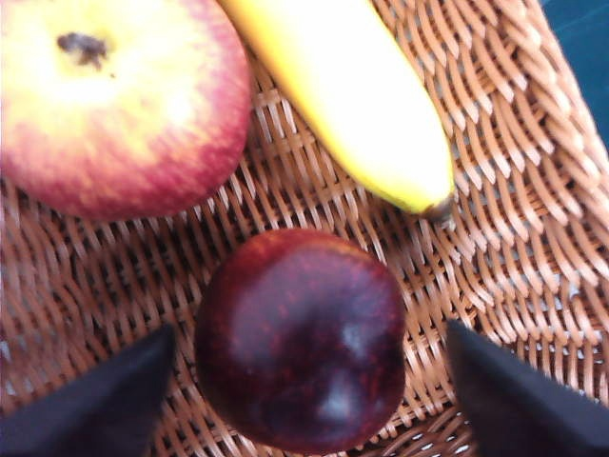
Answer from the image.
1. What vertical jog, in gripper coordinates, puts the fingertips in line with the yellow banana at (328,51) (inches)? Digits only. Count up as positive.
3.0
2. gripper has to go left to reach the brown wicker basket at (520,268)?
no
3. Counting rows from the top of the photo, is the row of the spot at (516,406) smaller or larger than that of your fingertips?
larger
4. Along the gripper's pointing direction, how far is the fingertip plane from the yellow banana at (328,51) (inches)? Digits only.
1.3
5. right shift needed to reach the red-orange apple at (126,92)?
no
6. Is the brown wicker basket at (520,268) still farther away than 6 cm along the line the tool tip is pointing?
no
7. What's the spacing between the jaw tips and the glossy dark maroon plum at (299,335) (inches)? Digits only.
0.9
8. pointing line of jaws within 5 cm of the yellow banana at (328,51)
no
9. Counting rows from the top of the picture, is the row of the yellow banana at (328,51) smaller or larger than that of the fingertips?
smaller
